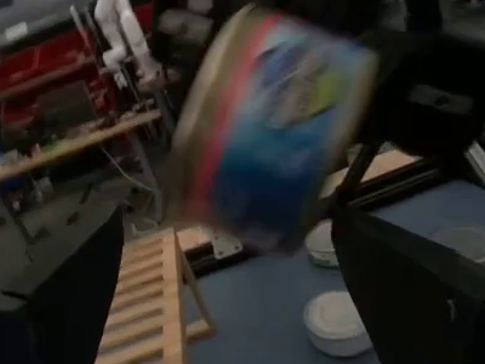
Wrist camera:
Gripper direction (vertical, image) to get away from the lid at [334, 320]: up.
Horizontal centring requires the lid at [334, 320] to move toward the left.
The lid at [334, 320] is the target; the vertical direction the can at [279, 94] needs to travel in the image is down.
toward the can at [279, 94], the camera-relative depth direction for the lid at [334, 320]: closer
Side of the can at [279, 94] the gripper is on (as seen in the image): left
